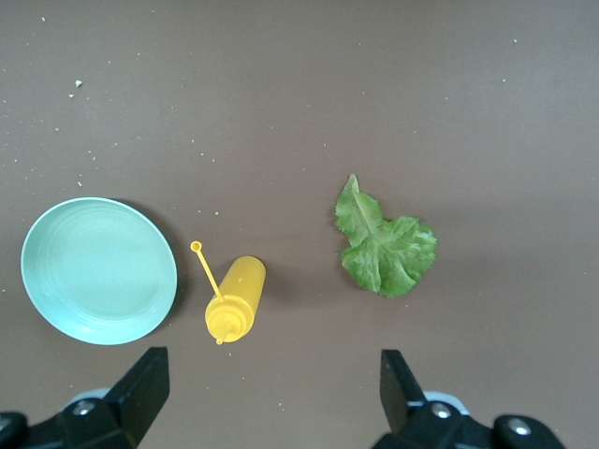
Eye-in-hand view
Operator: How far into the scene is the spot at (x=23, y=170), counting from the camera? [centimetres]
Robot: 45.8 cm
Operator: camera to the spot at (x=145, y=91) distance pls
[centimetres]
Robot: 44.0 cm
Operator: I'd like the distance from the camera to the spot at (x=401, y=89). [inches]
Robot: 17.4 in
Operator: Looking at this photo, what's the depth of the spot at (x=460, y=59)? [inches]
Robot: 17.2 in
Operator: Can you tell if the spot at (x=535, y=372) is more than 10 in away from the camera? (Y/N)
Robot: Y
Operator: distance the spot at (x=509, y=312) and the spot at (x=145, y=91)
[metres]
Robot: 0.565 m
